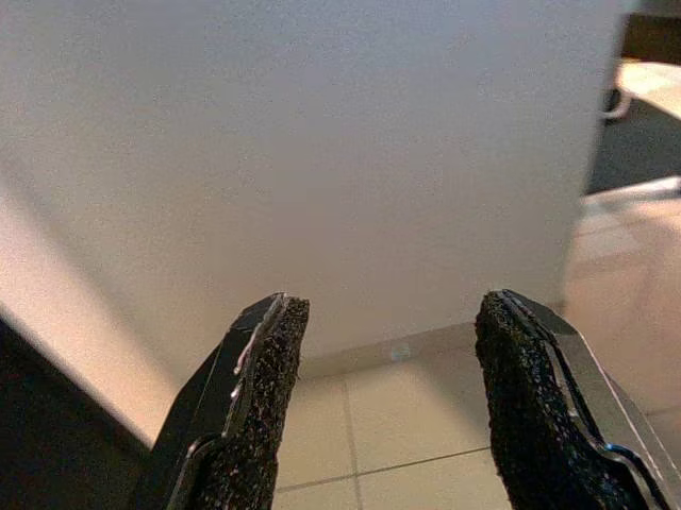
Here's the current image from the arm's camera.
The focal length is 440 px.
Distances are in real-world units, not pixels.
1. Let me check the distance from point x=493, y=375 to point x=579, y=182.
855 mm
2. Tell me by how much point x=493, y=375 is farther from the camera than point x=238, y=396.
26 mm
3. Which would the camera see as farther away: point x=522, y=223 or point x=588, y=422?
point x=522, y=223
